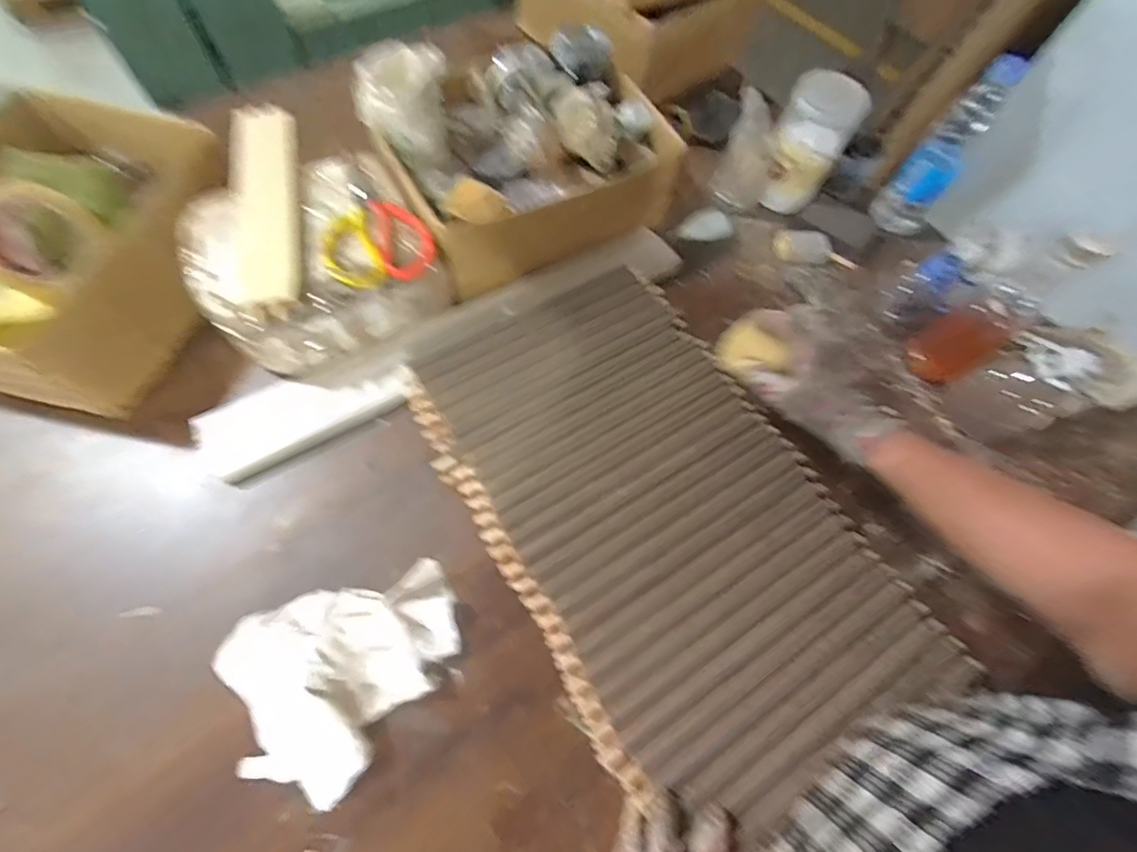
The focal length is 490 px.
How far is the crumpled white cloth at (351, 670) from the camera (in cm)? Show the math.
Edges: (214, 674), (457, 599)
True size: about 21.8 cm
Size in the image = sqrt((457 - 214)^2 + (674 - 599)^2) = 254 px
Depth = focal length * true size / size in the image = 490 * 21.8 / 254 = 42.1 cm
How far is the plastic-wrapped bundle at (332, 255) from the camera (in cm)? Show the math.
Edges: (199, 311), (420, 219)
True size: about 26.9 cm
Size in the image = sqrt((420 - 199)^2 + (311 - 219)^2) = 239 px
Depth = focal length * true size / size in the image = 490 * 26.9 / 239 = 55.2 cm
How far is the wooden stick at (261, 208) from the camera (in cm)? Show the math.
Edges: (261, 105), (269, 313)
True size: about 22.0 cm
Size in the image = sqrt((269 - 261)^2 + (313 - 105)^2) = 208 px
Depth = focal length * true size / size in the image = 490 * 22.0 / 208 = 51.8 cm
